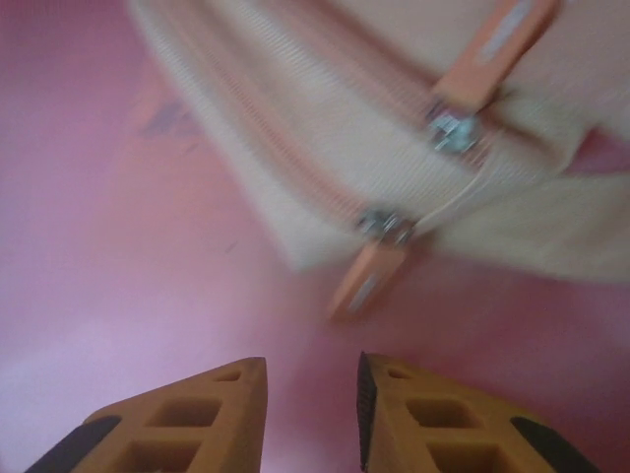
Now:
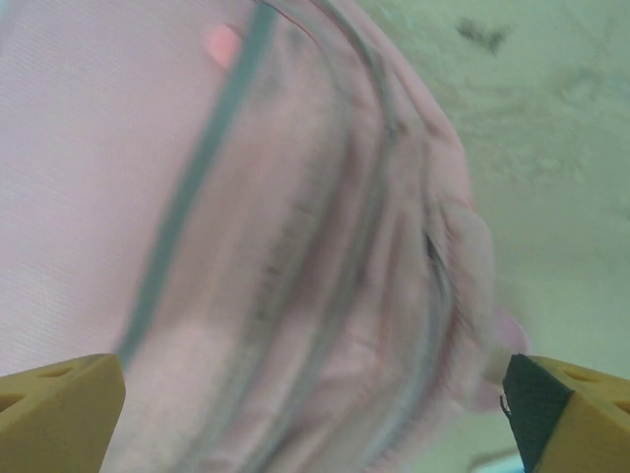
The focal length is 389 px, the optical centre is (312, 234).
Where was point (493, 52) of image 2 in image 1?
out of view
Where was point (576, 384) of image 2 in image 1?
on the gripper
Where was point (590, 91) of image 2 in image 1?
out of view
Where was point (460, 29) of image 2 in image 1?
out of view
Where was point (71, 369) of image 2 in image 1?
on the gripper
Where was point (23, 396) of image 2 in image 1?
on the gripper
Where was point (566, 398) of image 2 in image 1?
on the gripper
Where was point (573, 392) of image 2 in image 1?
on the gripper
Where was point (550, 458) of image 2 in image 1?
on the gripper
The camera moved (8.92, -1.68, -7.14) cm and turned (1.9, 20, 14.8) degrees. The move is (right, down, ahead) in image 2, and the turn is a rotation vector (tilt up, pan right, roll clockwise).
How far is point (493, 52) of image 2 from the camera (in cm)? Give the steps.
Match in image 1: out of view, so can't triangulate
Depth by eye ≈ 23.7 cm
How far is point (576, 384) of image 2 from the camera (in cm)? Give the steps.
Match in image 1: it moves with the camera, so can't triangulate
Depth by eye ≈ 7.4 cm
